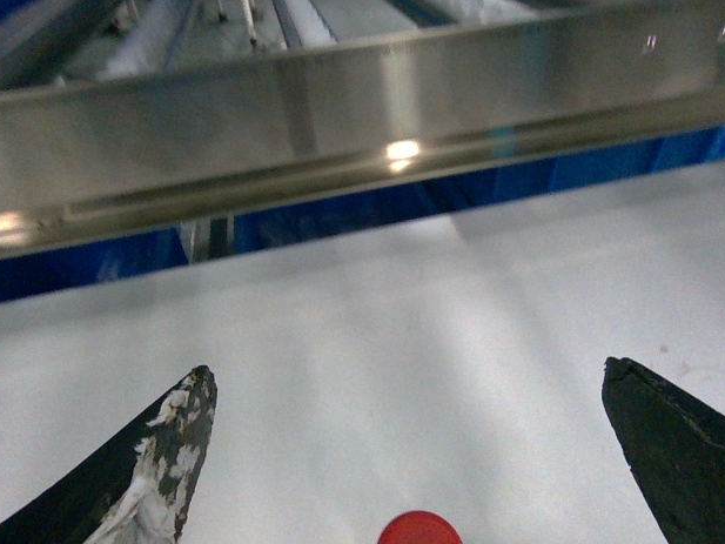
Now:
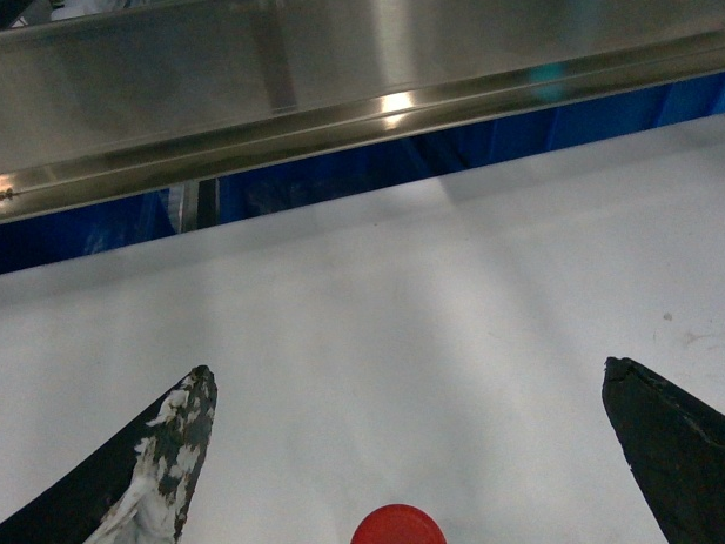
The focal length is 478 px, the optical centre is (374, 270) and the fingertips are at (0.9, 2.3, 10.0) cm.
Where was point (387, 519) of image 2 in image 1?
[410, 523]
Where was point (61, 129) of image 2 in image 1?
[89, 171]
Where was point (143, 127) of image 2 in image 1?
[166, 169]
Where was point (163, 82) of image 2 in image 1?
[188, 132]
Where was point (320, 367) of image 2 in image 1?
[337, 388]
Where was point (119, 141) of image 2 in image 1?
[142, 181]
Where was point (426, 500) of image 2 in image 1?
[441, 513]
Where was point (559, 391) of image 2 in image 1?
[565, 416]
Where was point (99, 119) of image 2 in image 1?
[125, 162]
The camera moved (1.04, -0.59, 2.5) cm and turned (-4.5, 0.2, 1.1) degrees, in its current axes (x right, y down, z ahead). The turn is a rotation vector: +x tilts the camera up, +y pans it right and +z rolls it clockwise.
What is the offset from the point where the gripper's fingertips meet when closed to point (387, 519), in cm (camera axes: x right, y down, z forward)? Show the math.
Match in image 1: (410, 523)
Lens distortion: small
With the camera's turn undone = (410, 523) rotated by (4.5, -0.2, -1.1) degrees = (411, 476)
Disparity in y = 476 − 519 = -43 px
Pixels from centre = 476 − 270 = 206 px
Depth = (focal length × move down − pixels from centre × move ahead) / disparity = (478 × (-0.59) − 206 × 2.5) / (-43) = (-282.02 − 515) / (-43) = -797.02 / (-43) = 18.5 cm
Right of the camera ≈ 0.5 cm
Down from the camera ≈ 9.8 cm
Offset = (right, down, depth) − fingertips = (0.5, 9.8, 18.5) − (0.9, 2.3, 10.0) = (-0.4, 7.5, 8.5) cm
Between the fingers? no
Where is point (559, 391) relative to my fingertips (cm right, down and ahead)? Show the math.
Match in image 1: (565, 416)
Lens distortion: small
With the camera's turn undone = (565, 416) rotated by (4.5, -0.2, -1.1) degrees = (562, 372)
Disparity in y = 372 − 391 = -19 px
Pixels from centre = 372 − 270 = 102 px
Depth = (focal length × move down − pixels from centre × move ahead) / disparity = (478 × (-0.59) − 102 × 2.5) / (-19) = (-282.02 − 255) / (-19) = -537.02 / (-19) = 28.3 cm
Right of the camera = (x − centre x) × depth / focal length = (559 − 374) × 28.3 / 478 = 11.0 cm
Down from the camera = (y − centre y) × depth / focal length = (391 − 270) × 28.3 / 478 = 7.2 cm
Offset = (right, down, depth) − fingertips = (11.0, 7.2, 28.3) − (0.9, 2.3, 10.0) = (10.1, 4.9, 18.3) cm
Between the fingers? no
